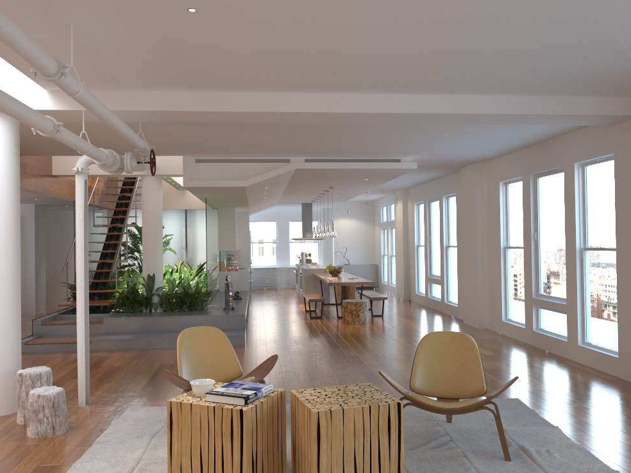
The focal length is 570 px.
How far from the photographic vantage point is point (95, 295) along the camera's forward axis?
9.73 m

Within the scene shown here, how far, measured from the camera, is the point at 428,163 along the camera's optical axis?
928 centimetres

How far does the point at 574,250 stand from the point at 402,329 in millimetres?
3364

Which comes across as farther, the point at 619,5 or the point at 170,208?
the point at 170,208

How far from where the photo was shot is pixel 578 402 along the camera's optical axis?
504cm

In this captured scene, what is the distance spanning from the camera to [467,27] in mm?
3596

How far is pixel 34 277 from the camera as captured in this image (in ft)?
39.4

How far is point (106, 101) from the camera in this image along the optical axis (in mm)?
4934

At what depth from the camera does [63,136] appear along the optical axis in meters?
4.02

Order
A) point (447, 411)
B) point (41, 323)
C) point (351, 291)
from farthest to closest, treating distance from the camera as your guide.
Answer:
point (351, 291) > point (41, 323) > point (447, 411)

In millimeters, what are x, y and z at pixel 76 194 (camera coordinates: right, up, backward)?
(-2161, 380, -5146)

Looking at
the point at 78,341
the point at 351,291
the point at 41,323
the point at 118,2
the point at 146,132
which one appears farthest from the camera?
the point at 351,291

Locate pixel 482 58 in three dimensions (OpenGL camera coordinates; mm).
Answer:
(1240, 1321, -4213)

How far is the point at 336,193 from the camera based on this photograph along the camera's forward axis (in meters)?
12.6

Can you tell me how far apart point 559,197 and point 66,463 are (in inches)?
241

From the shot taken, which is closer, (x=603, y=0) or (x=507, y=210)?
(x=603, y=0)

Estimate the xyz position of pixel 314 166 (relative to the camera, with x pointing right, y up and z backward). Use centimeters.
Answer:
(-1, 102, -828)

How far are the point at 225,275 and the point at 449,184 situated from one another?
5.37 metres

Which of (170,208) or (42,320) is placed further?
(170,208)

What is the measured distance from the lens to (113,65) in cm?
425

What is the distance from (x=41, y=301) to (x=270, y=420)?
10.6 metres

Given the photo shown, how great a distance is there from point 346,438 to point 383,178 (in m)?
6.95

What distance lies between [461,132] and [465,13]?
3.38m
